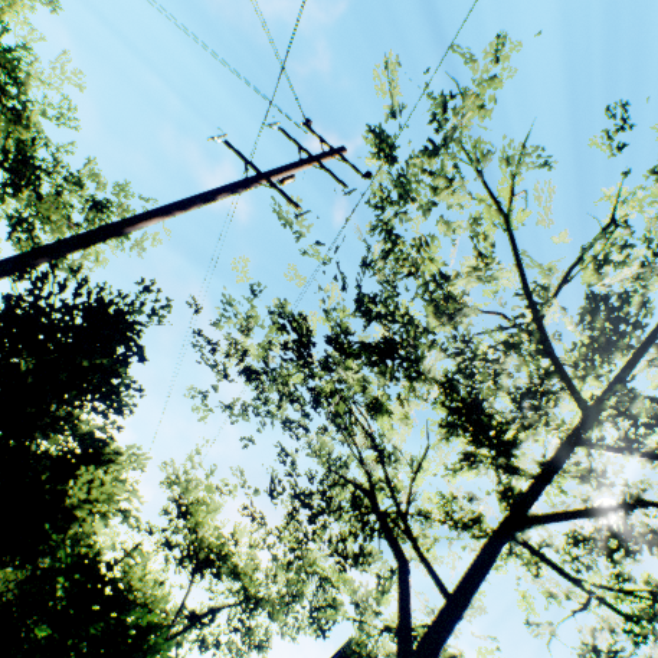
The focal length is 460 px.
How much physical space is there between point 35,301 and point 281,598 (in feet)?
123

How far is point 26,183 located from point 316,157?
1780 cm

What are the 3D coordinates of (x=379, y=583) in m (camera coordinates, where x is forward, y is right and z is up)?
(9.79, 1.09, -5.59)

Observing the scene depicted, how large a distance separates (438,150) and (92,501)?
12.6m

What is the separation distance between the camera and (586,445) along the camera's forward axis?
8.65 meters

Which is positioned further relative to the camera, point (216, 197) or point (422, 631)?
point (422, 631)

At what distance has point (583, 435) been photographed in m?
8.61

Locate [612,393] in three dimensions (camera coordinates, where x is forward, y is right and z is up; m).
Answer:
(8.56, 5.21, -1.21)

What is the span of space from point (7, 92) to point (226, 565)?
3552 centimetres

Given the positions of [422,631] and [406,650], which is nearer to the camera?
[406,650]

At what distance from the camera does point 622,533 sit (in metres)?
8.17

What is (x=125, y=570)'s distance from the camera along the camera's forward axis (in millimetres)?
43902

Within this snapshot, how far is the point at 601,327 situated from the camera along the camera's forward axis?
773cm

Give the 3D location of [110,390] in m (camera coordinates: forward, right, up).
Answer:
(8.24, -4.00, -1.14)

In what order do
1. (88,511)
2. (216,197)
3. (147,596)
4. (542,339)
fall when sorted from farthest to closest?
(147,596), (88,511), (542,339), (216,197)

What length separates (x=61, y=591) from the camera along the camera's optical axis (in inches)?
232

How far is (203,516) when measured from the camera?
36.9 m

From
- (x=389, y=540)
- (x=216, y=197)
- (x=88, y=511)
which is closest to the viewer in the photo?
(x=216, y=197)

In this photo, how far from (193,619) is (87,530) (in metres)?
27.1

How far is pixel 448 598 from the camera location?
8436mm

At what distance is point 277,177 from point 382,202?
7.10ft

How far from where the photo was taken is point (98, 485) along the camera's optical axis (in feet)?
41.8

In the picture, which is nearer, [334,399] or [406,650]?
[406,650]
